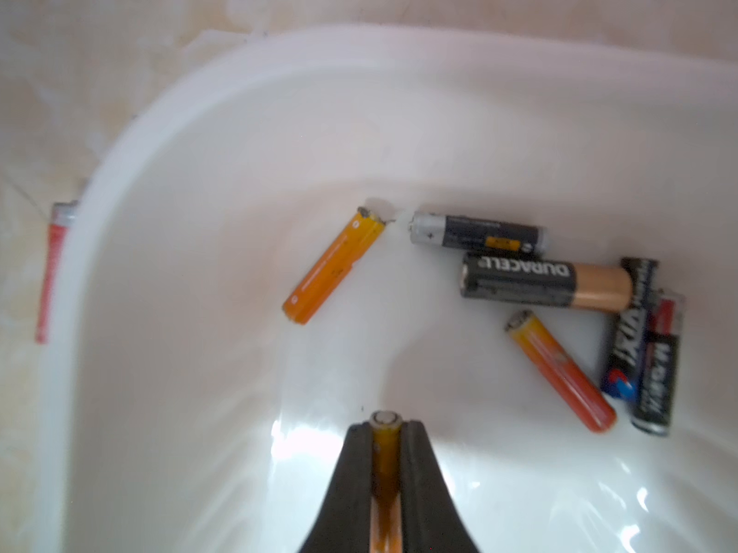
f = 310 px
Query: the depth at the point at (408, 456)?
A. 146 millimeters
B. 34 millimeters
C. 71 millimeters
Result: C
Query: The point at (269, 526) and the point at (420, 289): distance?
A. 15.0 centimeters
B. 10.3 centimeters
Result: B
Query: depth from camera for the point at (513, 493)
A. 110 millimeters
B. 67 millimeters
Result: A
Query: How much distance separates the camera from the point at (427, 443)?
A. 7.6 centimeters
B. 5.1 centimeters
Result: A
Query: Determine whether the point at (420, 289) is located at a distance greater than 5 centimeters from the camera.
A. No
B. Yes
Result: B
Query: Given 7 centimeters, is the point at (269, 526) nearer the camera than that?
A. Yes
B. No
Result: B
